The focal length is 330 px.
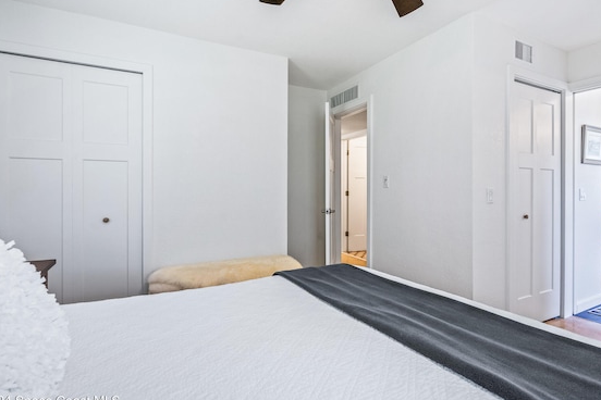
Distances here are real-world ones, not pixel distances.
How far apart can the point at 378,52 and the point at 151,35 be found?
1.90 metres

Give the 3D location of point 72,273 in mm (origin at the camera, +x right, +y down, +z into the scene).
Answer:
(-1629, 523, 2488)

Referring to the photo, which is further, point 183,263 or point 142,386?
point 183,263

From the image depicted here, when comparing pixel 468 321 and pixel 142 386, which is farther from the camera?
pixel 468 321

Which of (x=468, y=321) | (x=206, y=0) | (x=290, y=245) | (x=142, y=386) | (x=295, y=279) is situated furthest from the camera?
(x=290, y=245)

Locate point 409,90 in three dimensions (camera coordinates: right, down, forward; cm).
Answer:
(95, -95, 278)

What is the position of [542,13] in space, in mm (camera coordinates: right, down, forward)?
(1718, -1324, 2204)

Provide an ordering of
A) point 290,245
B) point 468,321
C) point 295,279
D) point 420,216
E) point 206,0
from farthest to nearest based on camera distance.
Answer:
1. point 290,245
2. point 420,216
3. point 206,0
4. point 295,279
5. point 468,321

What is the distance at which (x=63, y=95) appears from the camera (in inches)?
96.0

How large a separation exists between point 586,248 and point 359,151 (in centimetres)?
373

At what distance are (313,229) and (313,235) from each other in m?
0.07

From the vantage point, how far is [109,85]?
2.56 meters

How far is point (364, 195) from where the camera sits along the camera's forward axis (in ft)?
20.3

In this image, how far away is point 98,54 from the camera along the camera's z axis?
249 centimetres

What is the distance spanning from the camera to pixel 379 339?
1.03 m

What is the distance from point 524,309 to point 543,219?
79cm

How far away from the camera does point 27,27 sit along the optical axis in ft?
7.61

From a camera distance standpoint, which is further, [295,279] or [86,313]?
[295,279]

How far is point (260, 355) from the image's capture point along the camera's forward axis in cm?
95

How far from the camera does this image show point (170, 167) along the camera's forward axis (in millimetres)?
2708

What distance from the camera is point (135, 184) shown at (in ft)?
8.66

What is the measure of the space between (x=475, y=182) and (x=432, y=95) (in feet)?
2.60

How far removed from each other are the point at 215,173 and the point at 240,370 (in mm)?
2172
